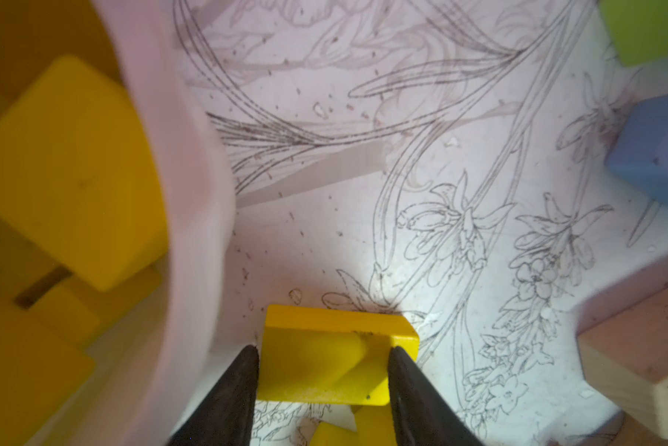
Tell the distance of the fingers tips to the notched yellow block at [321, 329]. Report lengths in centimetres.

About 1.3 cm

